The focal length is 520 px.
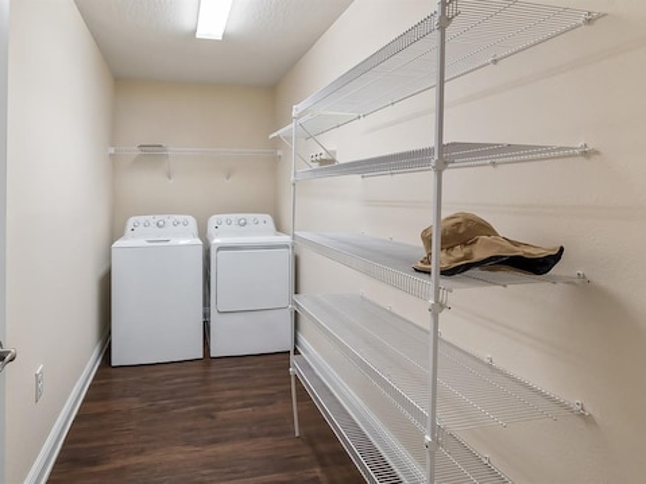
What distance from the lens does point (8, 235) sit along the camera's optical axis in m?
1.84

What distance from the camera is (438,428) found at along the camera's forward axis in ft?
3.91

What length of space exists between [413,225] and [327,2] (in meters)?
1.51

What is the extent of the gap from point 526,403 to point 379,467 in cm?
63

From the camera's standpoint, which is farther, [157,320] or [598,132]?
[157,320]

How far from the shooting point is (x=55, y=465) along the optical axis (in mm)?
2427

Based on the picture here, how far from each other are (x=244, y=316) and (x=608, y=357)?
3204mm

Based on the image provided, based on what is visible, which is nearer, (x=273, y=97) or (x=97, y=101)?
(x=97, y=101)

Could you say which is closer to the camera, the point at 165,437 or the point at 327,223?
the point at 165,437

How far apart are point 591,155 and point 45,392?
2.35 meters

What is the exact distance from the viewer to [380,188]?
2395 mm

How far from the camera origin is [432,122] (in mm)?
1917

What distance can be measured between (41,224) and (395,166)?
161 centimetres

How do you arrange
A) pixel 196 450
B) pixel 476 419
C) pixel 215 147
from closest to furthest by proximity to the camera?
pixel 476 419 < pixel 196 450 < pixel 215 147

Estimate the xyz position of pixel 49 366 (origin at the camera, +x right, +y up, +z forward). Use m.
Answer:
(-1.22, -0.56, 2.44)

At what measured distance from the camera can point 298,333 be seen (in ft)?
13.1

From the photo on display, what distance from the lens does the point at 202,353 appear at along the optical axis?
4108mm

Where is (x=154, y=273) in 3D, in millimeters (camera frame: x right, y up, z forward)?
(-1220, -226, 3912)

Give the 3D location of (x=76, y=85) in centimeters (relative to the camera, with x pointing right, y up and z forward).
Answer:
(-137, 87, 304)

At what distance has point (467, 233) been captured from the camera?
1.33 m

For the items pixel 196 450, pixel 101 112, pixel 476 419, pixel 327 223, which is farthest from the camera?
pixel 101 112

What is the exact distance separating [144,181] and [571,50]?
4187mm

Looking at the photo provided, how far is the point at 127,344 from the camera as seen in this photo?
12.7ft
